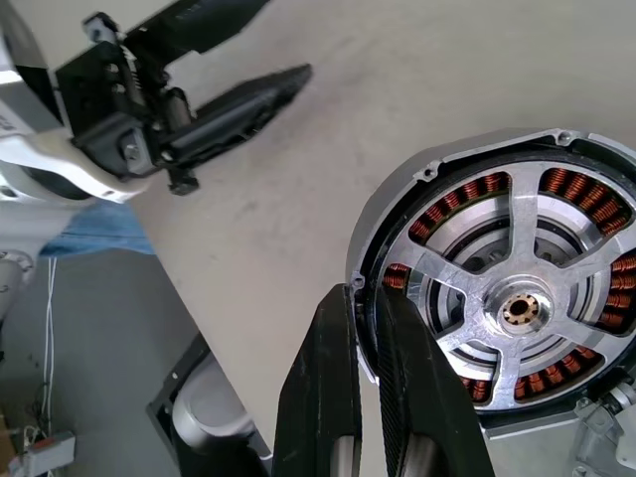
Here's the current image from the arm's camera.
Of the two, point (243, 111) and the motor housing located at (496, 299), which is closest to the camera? The motor housing located at (496, 299).
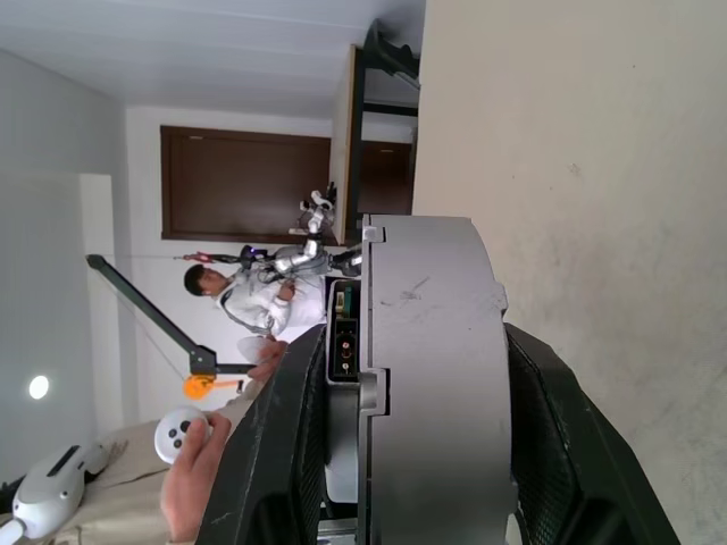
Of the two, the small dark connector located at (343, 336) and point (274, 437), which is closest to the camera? Point (274, 437).
